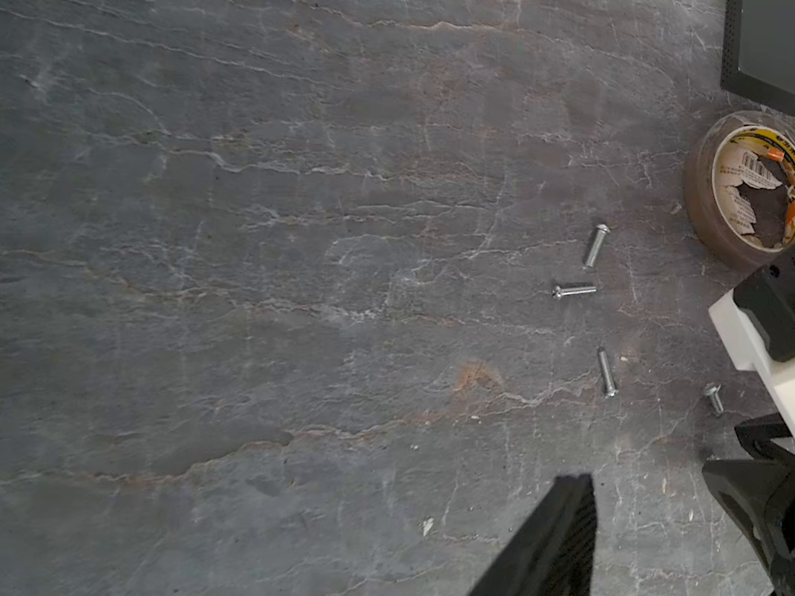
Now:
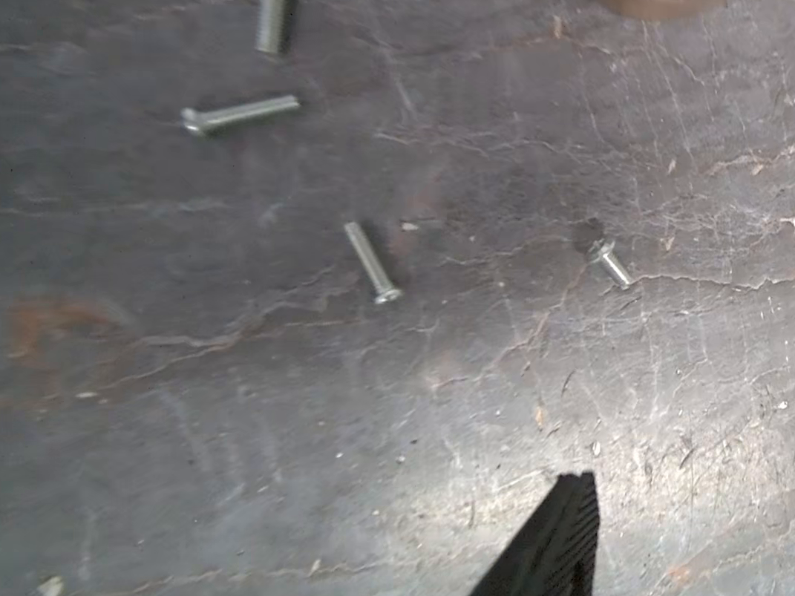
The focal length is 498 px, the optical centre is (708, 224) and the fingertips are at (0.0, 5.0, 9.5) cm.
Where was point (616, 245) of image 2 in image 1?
[719, 388]
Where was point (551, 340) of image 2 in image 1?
[677, 438]
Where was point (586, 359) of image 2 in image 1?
[692, 455]
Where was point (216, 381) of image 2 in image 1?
[526, 424]
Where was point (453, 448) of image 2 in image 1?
[620, 494]
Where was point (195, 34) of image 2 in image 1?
[561, 254]
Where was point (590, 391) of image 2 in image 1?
[692, 476]
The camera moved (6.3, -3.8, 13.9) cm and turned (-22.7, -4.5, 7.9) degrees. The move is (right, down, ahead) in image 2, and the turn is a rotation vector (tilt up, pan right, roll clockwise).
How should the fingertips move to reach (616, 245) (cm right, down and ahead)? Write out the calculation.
Same point in image 1: (719, 388)
Lens distortion: small
Without the rotation = (719, 388) rotated by (22.7, 4.5, -7.9) degrees = (765, 180)
Parallax in x = 765 − 616 = 149 px
Pixels from centre = 765 − 708 = 57 px
Depth = (focal length × move right − pixels from centre × move ahead) / parallax = (498 × 6.3 − 57 × 13.9) / 149 = (3137.4 − 792.3) / 149 = 2345.1 / 149 = 15.7 cm
Right of the camera = (x − centre x) × depth / focal length = (616 − 708) × 15.7 / 498 = -2.9 cm
Down from the camera = (y − centre y) × depth / focal length = (245 − 224) × 15.7 / 498 = 0.7 cm
From the fingertips = (right, down, depth) − fingertips = (-2.9, 0.7, 15.7) − (0.0, 5.0, 9.5) = (-2.9, -4.3, 6.2) cm
If I closed now, would that point be between the fingertips? no
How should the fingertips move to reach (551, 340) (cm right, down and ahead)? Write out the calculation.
Same point in image 1: (677, 438)
Lens distortion: small
Without the rotation = (677, 438) rotated by (22.7, 4.5, -7.9) degrees = (732, 229)
Parallax in x = 732 − 551 = 181 px
Pixels from centre = 732 − 708 = 24 px
Depth = (focal length × move right − pixels from centre × move ahead) / parallax = (498 × 6.3 − 24 × 13.9) / 181 = (3137.4 − 333.6) / 181 = 2803.8 / 181 = 15.5 cm
Right of the camera ≈ -4.9 cm
Down from the camera ≈ 3.4 cm
From the fingertips = (right, down, depth) − fingertips = (-4.9, 3.4, 15.5) − (0.0, 5.0, 9.5) = (-4.9, -1.6, 6.0) cm
If I closed now, would that point be between the fingertips? no
